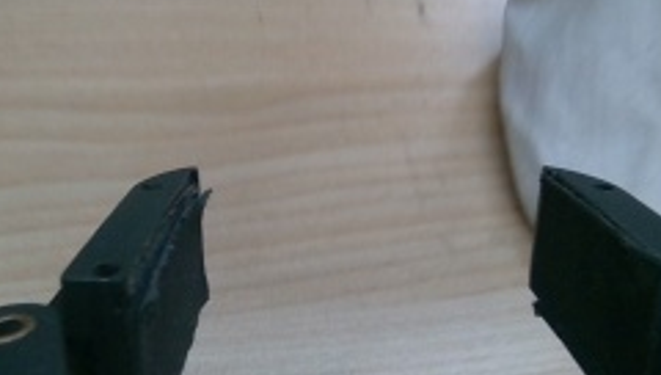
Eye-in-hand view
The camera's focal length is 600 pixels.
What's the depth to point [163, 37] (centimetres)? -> 20.6 cm, roughly.
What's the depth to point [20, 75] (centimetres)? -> The depth is 18.8 cm.
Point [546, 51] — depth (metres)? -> Around 0.186 m.
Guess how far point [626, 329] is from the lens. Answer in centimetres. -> It's roughly 7.8 cm from the lens.
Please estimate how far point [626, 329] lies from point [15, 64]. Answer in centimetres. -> 19.0 cm or so.
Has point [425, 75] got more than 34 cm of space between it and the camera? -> no
